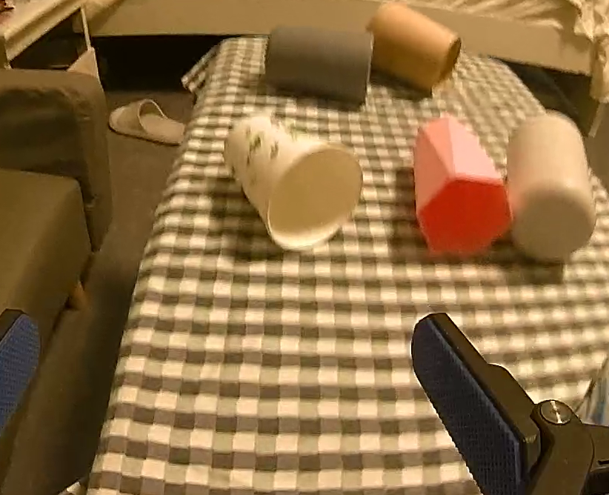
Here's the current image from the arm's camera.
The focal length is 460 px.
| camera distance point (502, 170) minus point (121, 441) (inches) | 7.3 |
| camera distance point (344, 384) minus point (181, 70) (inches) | -51.6 |
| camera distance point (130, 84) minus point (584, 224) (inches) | 46.4 |
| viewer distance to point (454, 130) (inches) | 12.5 |
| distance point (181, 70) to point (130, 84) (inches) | 8.0 |
